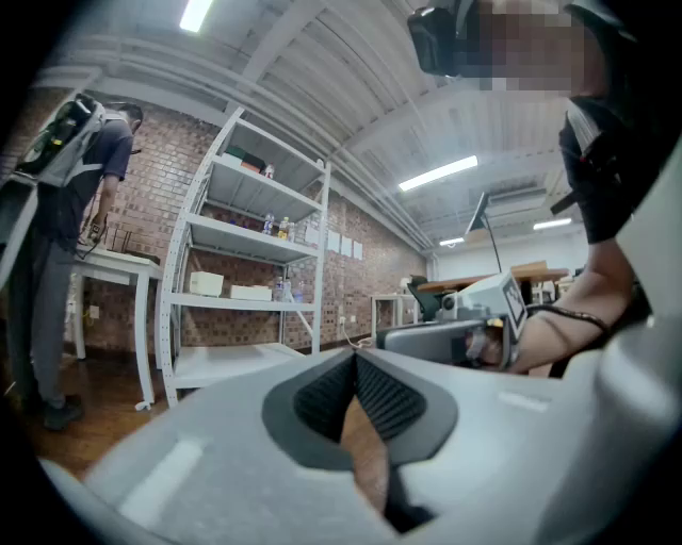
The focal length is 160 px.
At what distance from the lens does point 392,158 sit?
84.85 inches

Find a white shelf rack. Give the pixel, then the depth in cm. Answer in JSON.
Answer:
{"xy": [250, 240], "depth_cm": 88.8}

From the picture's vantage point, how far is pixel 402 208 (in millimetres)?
2838

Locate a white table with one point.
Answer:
(108, 265)

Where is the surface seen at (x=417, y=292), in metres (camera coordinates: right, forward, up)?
(0.919, 1.866, -0.249)

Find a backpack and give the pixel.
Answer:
(55, 143)

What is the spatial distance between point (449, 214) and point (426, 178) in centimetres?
214.8

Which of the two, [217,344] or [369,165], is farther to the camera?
[369,165]

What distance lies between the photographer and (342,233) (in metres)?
2.276

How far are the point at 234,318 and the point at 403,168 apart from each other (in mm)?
3106

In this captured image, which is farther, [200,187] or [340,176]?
[340,176]

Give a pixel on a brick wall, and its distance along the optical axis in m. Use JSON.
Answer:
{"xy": [362, 276], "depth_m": 2.518}

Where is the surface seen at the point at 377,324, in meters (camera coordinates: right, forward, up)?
(0.597, 2.612, -0.885)

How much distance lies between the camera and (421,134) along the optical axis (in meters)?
1.673

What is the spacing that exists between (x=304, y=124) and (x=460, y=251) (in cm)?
516.3

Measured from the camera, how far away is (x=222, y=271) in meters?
1.164

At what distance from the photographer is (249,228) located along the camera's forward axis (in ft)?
4.483

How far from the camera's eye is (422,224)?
153.28 inches

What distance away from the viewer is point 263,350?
1.138m

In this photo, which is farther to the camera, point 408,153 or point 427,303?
point 408,153

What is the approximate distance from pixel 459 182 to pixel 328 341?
3381 mm
